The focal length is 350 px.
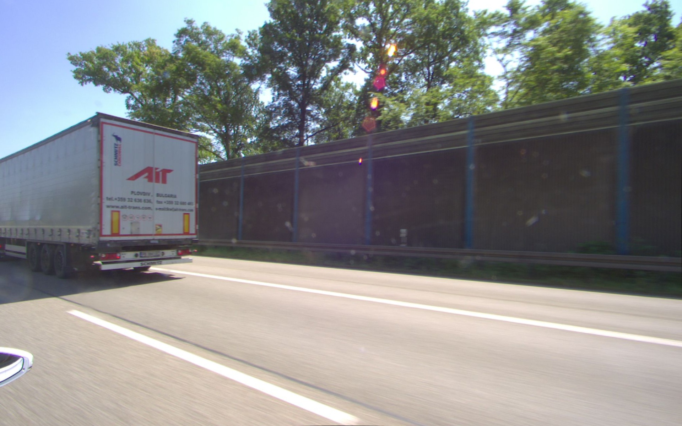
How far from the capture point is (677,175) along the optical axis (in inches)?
344

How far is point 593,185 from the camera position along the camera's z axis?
9725 millimetres

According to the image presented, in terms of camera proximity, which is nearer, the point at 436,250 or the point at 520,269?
the point at 520,269

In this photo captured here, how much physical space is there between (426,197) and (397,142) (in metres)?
2.44

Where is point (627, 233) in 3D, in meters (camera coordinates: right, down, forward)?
(7.63, 0.37, 9.29)

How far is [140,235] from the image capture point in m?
8.57

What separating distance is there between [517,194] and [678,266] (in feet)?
13.5

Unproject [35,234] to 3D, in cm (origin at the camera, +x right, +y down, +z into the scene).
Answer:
(-985, 48, 1123)

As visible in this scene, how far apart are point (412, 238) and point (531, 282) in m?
4.57

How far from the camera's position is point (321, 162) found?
51.4ft

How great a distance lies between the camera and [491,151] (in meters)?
11.4

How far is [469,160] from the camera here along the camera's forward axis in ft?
38.7

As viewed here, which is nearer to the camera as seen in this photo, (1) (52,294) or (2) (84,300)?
(2) (84,300)

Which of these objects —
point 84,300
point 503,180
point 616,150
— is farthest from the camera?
point 503,180

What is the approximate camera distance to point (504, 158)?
11.1 m

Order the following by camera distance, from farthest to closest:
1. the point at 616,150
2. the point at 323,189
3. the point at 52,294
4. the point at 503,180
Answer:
the point at 323,189 > the point at 503,180 > the point at 616,150 > the point at 52,294

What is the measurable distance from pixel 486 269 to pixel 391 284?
338 centimetres

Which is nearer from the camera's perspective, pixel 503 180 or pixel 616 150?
pixel 616 150

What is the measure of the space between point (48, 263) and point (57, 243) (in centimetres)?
107

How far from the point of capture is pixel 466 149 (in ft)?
38.9

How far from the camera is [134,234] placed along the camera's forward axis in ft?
27.8

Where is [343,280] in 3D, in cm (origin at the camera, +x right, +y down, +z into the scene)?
(6, 160, 947)

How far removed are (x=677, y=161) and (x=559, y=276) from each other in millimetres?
3900
